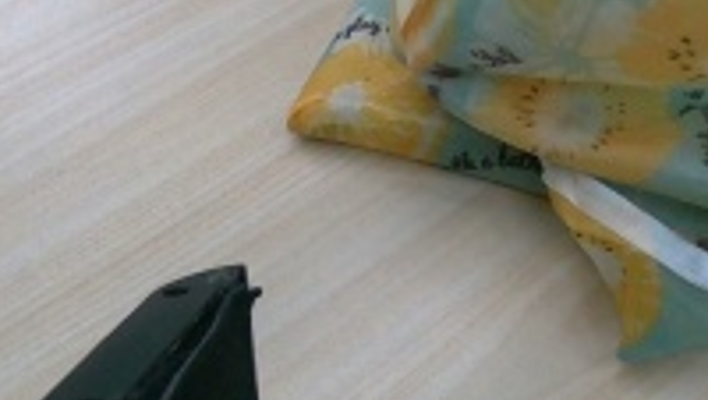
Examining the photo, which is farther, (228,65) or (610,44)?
(228,65)

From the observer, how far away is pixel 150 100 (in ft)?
0.727

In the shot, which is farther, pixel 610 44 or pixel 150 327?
pixel 610 44

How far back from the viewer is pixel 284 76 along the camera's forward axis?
22.2 cm

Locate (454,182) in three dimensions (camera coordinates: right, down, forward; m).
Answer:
(0.026, -0.004, 0.198)

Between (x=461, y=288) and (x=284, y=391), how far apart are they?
0.047 meters

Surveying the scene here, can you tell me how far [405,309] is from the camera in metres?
0.180

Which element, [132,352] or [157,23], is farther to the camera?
[157,23]

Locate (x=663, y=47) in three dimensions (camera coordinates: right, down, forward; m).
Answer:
(0.053, -0.026, 0.128)

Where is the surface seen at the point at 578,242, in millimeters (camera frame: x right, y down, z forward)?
(55, 10, 184)

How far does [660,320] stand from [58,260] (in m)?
0.142

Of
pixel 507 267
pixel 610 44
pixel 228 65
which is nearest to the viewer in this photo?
pixel 610 44

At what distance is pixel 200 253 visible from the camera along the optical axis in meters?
0.194

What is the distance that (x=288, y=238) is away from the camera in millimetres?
194

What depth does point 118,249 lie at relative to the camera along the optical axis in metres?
0.196

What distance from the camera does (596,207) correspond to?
0.160 meters

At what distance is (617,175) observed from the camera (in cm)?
15.8

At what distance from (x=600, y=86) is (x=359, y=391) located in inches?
3.29

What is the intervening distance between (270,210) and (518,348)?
0.071 metres

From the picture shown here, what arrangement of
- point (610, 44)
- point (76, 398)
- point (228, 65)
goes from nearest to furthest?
1. point (76, 398)
2. point (610, 44)
3. point (228, 65)

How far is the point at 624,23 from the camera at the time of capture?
12.8 centimetres

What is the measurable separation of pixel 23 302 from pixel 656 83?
15.0 centimetres

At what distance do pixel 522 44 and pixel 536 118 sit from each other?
0.021 meters
